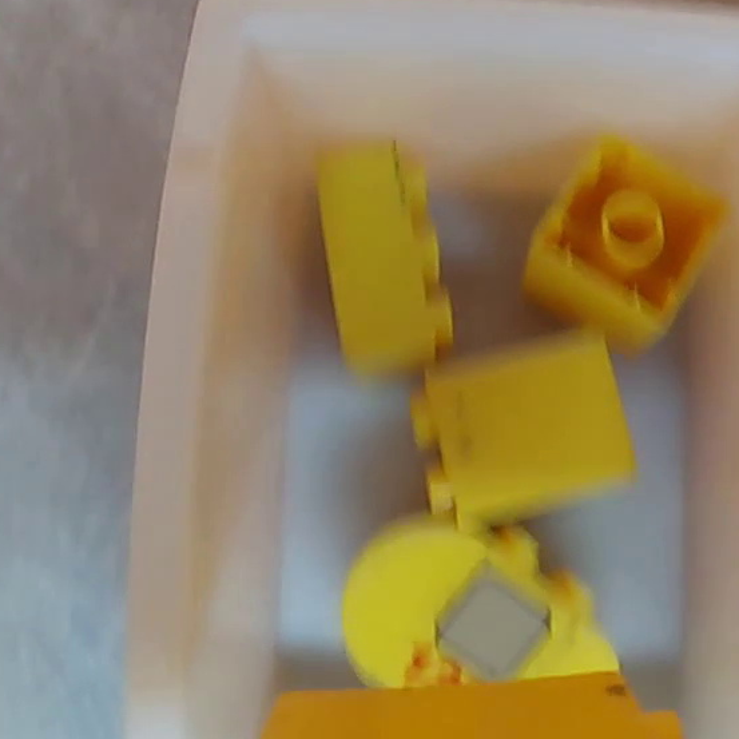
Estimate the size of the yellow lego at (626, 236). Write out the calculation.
True size ≈ 4.0 cm
Opposite edges: (575, 323), (668, 166)
Size in the image = √((668 - 575)² + (323 - 166)²) = 182 px
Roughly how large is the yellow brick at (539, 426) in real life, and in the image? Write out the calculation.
True size ≈ 3.9 cm
Opposite edges: (440, 450), (622, 406)
Size in the image = √((622 - 440)² + (450 - 406)²) = 187 px
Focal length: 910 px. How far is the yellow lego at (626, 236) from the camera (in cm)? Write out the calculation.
Depth = focal length · true size / size in the image = 910 · 4.0 / 182 = 20.0 cm
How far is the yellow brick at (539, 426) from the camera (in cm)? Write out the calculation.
Depth = focal length · true size / size in the image = 910 · 3.9 / 187 = 19.0 cm
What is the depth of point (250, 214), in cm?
16.8
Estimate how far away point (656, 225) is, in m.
0.18
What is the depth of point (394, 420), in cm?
21.6
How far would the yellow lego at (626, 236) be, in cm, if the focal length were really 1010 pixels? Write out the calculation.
Depth = focal length · true size / size in the image = 1010 · 4.0 / 182 = 22.2 cm
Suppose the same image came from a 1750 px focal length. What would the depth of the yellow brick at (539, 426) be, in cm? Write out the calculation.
Depth = focal length · true size / size in the image = 1750 · 3.9 / 187 = 36.5 cm
